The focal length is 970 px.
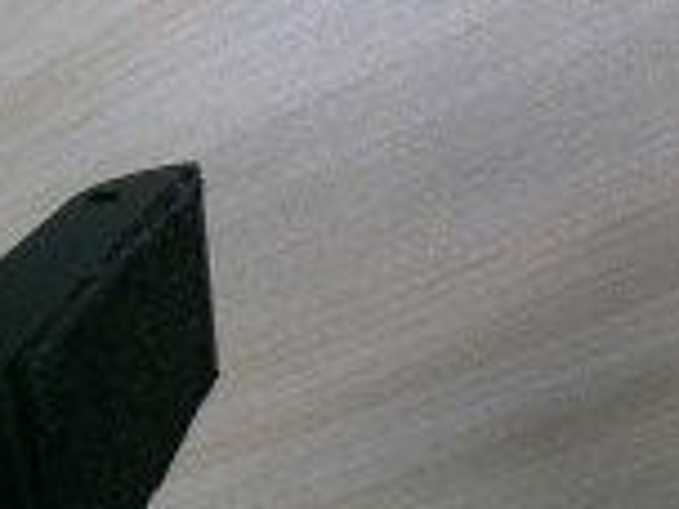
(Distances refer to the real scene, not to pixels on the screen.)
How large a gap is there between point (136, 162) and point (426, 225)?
2.02 inches

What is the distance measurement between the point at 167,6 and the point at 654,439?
0.106 meters

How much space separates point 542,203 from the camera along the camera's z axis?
14.5 centimetres

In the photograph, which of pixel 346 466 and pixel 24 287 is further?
pixel 346 466

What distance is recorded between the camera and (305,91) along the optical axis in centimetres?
15.9

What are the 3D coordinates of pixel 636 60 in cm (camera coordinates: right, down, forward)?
(4.5, -2.9, 14.1)

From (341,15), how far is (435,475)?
74 mm

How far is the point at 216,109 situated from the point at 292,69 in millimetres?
15

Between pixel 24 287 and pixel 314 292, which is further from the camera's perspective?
pixel 314 292

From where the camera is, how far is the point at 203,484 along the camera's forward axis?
0.535ft

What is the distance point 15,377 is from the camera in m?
0.073

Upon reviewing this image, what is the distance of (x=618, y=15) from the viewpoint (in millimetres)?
142

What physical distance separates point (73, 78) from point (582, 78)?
0.284 ft

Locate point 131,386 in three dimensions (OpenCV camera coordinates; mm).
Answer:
(-18, 12, 91)

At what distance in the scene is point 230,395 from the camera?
0.162 meters

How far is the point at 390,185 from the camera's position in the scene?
154 millimetres

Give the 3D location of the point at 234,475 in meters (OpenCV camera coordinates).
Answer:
(-0.016, 0.035, 0.161)

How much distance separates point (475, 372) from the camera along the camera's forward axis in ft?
0.486

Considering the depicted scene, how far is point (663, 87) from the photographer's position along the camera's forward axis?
13.9 cm

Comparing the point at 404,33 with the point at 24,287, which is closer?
the point at 24,287
